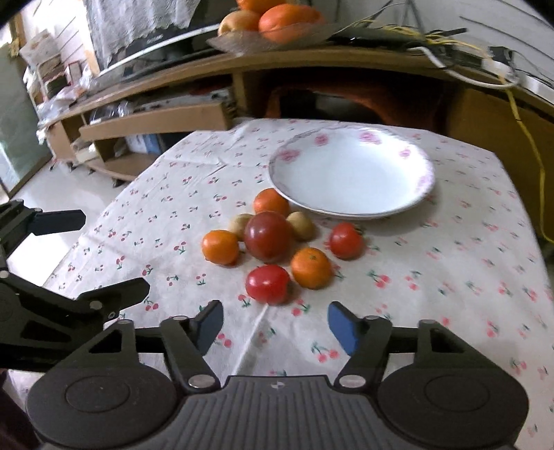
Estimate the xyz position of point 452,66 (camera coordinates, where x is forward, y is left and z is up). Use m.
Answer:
(0.249, -0.259, 0.265)

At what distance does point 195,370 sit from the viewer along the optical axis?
59mm

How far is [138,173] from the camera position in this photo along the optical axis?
689 mm

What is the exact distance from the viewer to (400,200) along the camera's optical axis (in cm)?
23.8

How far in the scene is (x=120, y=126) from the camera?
1.842 feet

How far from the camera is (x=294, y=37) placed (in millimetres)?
311

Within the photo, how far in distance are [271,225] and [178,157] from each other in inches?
11.12

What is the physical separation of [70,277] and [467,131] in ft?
2.08

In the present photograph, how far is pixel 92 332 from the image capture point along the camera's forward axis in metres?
0.10

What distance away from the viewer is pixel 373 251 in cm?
21.7

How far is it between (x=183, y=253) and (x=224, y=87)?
391mm

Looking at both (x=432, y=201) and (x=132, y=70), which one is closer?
(x=432, y=201)

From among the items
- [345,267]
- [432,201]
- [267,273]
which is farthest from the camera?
[432,201]

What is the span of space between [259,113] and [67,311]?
49.5 centimetres

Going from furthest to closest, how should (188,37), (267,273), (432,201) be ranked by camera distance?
(188,37) > (432,201) > (267,273)

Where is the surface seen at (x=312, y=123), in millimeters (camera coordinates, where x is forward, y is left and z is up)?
(411, -58, 209)

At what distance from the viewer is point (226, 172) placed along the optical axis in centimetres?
34.0

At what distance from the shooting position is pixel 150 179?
36.3 centimetres

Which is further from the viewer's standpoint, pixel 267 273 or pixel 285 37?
pixel 285 37

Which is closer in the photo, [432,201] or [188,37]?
[432,201]

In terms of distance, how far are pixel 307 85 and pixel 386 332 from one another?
50.1 cm

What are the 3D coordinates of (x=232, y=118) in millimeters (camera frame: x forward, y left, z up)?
(464, 94, 250)

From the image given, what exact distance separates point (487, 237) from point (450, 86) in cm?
38.0
